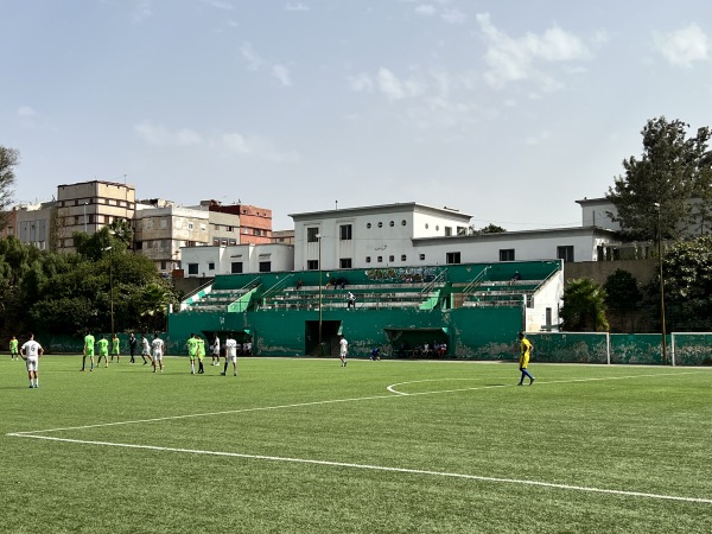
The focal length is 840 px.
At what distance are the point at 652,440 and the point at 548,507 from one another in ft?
20.2

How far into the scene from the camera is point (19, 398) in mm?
26219

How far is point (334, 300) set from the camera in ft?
254

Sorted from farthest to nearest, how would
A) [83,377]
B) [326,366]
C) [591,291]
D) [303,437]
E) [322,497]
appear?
[591,291]
[326,366]
[83,377]
[303,437]
[322,497]

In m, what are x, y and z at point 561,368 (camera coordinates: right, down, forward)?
(11.34, 5.59, 46.16)

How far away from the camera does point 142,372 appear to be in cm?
4469

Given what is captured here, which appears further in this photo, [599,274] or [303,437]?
[599,274]

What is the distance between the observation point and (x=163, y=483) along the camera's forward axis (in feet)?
37.5

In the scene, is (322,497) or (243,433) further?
(243,433)

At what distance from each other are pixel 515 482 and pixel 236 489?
12.2 ft

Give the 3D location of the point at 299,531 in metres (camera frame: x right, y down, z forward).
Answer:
(-0.59, 2.77, 8.80)

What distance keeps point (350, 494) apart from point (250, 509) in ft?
4.67

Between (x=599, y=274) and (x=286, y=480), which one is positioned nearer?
(x=286, y=480)

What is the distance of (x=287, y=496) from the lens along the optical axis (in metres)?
10.5

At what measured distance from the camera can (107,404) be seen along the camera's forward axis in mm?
23891

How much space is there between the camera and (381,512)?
31.6 feet

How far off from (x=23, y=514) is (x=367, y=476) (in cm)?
457

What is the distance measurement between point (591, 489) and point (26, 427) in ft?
40.9

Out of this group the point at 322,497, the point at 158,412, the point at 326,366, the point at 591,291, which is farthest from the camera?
the point at 591,291

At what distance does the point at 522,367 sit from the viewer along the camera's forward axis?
1164 inches

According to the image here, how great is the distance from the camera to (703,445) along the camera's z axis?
14.4 metres

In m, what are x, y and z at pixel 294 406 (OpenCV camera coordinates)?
(-1.65, 3.76, 22.58)

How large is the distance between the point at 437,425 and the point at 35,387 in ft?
63.2
